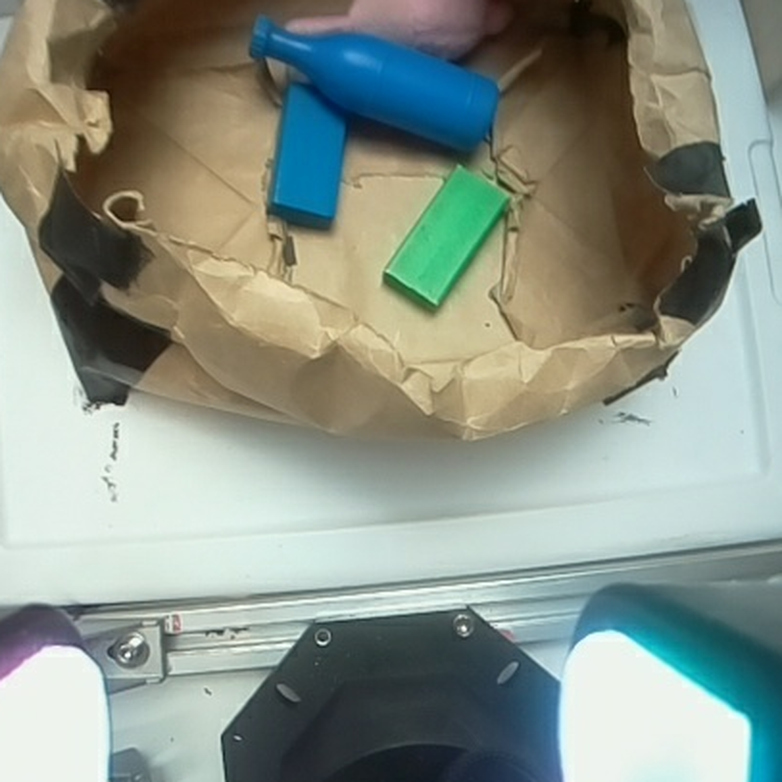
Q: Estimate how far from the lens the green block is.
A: It's 287 millimetres away.
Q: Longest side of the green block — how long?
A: Somewhere around 65 millimetres.
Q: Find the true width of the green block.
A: I'd estimate 30 millimetres.
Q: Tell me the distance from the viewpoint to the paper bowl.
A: 183 millimetres.
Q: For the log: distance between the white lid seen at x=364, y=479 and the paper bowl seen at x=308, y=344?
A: Roughly 114 millimetres in a straight line.
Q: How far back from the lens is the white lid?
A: Maybe 283 millimetres.
